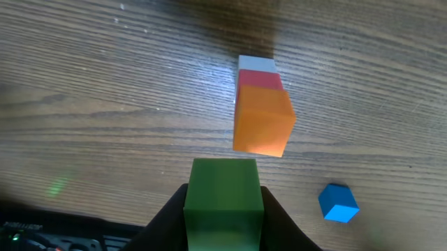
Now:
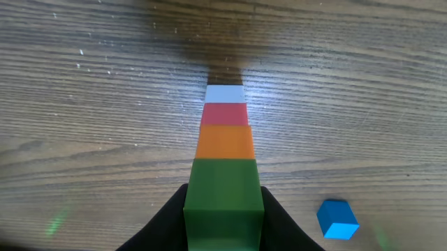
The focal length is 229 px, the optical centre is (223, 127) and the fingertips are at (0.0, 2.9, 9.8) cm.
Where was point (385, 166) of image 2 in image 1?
[391, 156]
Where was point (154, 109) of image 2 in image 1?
[183, 74]
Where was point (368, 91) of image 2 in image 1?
[389, 79]
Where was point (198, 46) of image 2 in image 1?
[237, 14]
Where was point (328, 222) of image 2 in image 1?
[329, 205]
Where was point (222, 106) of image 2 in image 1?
[258, 74]
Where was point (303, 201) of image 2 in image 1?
[308, 183]
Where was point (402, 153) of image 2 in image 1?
[409, 144]
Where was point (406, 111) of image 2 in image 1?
[421, 102]
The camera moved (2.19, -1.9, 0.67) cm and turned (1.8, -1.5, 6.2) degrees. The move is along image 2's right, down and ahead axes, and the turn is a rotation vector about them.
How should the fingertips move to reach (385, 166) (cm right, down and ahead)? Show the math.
In image 1: (391, 156)
Lens distortion: small
Corrected for the turn = (391, 156) rotated by (-1.8, 1.5, -6.2) degrees = (404, 145)
Disparity in y = 145 - 166 = -21 px
Pixels from centre = 145 - 127 = 18 px
Depth = (focal length * move down - pixels from centre * move ahead) / disparity = (229 * (-1.9) - 18 * 0.67) / (-21) = (-435.1 - 12.06) / (-21) = -447.16 / (-21) = 21.3 cm
Right of the camera: about 15.3 cm
Down from the camera: about 3.7 cm
Offset = (right, down, depth) - fingertips = (15.3, 3.7, 21.3) - (0.0, 2.9, 9.8) = (15.3, 0.8, 11.5) cm
Between the fingers? no
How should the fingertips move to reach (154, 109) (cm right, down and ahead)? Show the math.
In image 1: (183, 74)
Lens distortion: small
Corrected for the turn = (183, 74) rotated by (-1.8, 1.5, -6.2) degrees = (184, 86)
Disparity in x = 184 - 154 = 30 px
Pixels from centre = 184 - 223 = -39 px
Depth = (focal length * move right - pixels from centre * move ahead) / disparity = (229 * 2.19 - (-39) * 0.67) / 30 = (501.51 - (-26.13)) / 30 = 527.64 / 30 = 17.6 cm
Right of the camera = (x - centre x) * depth / focal length = (154 - 223) * 17.6 / 229 = -5.3 cm
Down from the camera = (y - centre y) * depth / focal length = (109 - 127) * 17.6 / 229 = -1.4 cm
Offset = (right, down, depth) - fingertips = (-5.3, -1.4, 17.6) - (0.0, 2.9, 9.8) = (-5.3, -4.3, 7.8) cm
Between the fingers? no
